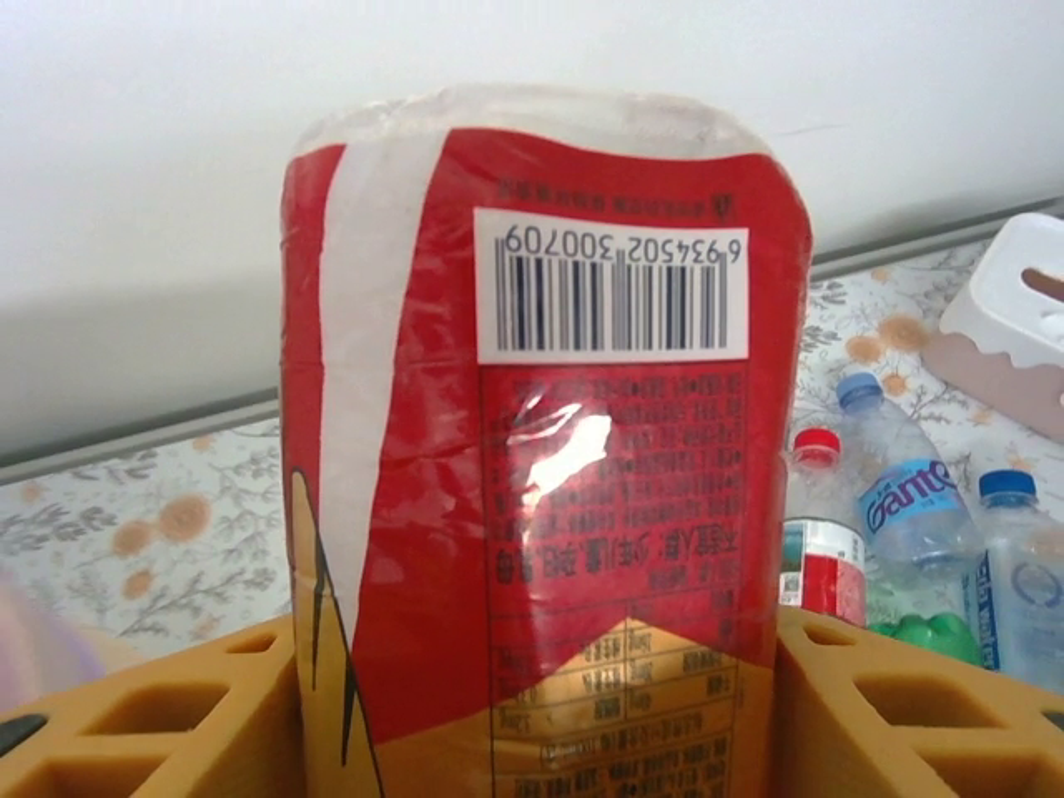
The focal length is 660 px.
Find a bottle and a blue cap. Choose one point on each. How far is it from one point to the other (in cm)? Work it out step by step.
Bottle: pixel (921, 536), depth ≈ 40.7 cm
Blue cap: pixel (1006, 481), depth ≈ 44.4 cm
Difference in the image plane ≈ 8.7 cm
Depth difference = 44.4 - 40.7 = 3.7 cm
Distance = √(difference in the image plane² + depth difference²) = √(8.7² + 3.7²) = 9.5 cm
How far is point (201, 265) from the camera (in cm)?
46.9
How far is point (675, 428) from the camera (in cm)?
6.5
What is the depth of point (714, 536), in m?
0.067
